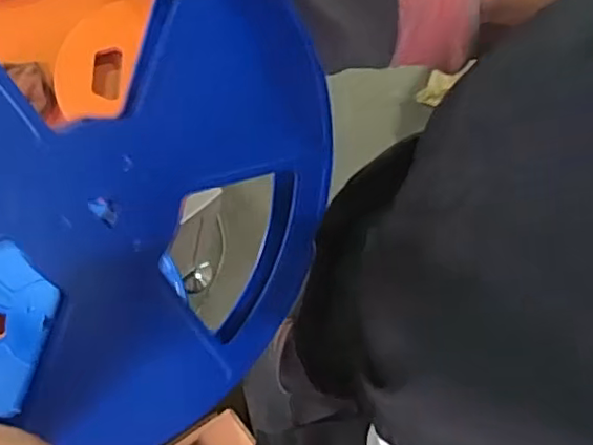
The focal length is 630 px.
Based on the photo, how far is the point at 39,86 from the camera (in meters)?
0.816

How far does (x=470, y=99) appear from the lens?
30.1 cm

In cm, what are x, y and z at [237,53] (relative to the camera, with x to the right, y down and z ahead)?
(-3.7, -9.7, 37.4)

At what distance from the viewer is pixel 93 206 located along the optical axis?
1.081 ft

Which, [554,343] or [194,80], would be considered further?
[194,80]

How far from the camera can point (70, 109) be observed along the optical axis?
850mm

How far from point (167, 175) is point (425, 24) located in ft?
0.511

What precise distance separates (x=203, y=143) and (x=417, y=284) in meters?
0.150

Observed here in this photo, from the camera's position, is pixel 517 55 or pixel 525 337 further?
pixel 517 55

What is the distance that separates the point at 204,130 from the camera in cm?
36.3

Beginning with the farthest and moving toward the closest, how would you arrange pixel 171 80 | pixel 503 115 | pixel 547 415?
pixel 171 80
pixel 503 115
pixel 547 415

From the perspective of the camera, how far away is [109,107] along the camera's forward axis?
2.827ft

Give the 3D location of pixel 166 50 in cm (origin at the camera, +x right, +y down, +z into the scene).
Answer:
(-7.1, -9.1, 33.6)

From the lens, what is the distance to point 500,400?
0.748ft

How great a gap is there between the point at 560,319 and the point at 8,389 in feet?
1.979

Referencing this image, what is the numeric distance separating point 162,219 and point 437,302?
165 mm

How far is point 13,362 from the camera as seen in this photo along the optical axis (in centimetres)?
65.9

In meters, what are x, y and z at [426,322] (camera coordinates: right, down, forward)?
(0.048, 0.040, 0.264)

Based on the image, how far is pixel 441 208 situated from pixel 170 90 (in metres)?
0.153

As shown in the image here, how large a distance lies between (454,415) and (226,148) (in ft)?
0.670

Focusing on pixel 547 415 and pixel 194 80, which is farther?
pixel 194 80

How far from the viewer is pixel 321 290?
1.606 ft

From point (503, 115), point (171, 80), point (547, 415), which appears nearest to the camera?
point (547, 415)
